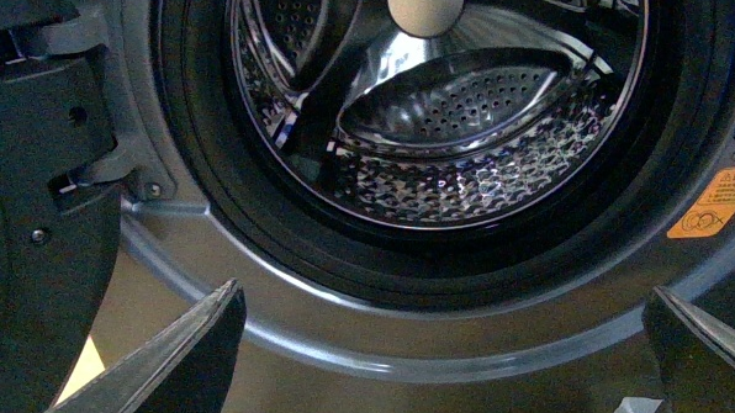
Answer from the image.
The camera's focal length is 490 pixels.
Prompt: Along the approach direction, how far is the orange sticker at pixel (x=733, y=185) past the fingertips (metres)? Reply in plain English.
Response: The forward offset of the orange sticker at pixel (x=733, y=185) from the gripper's fingertips along the gripper's pointing direction is 0.229 m.

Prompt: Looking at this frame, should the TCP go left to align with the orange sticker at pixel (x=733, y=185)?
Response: nope

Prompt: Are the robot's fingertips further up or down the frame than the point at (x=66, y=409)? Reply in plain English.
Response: In the frame, the robot's fingertips appear further up.

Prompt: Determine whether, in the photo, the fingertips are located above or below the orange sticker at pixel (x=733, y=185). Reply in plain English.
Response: The fingertips appear below the orange sticker at pixel (x=733, y=185) in the photo.

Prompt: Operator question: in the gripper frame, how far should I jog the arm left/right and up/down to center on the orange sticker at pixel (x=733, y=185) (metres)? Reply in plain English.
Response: The sideways and vertical offset from the gripper's axis to the orange sticker at pixel (x=733, y=185) is 0.231 m right and 0.092 m down.

